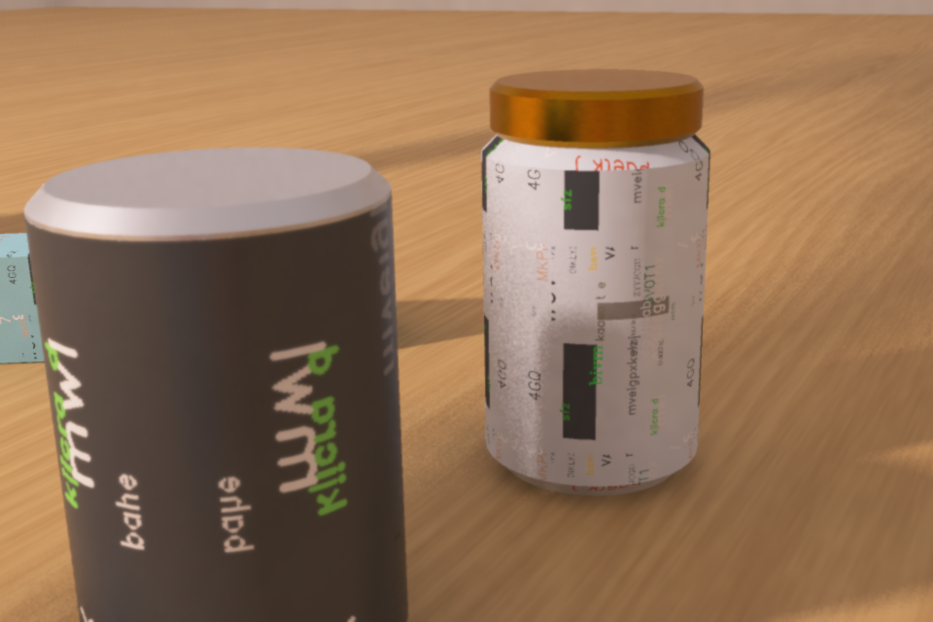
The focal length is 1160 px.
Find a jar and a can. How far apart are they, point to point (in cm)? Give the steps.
Jar: pixel (594, 276), depth ≈ 31.2 cm
Can: pixel (224, 385), depth ≈ 21.4 cm
Offset across the image ≈ 8.2 cm
Depth offset = 31.2 − 21.4 = 9.8 cm
Straight-line distance = √(offset across the image² + depth offset²) = √(8.2² + 9.8²) = 12.8 cm
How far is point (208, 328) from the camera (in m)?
0.211
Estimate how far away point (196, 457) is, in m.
0.218
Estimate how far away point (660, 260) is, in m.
0.314
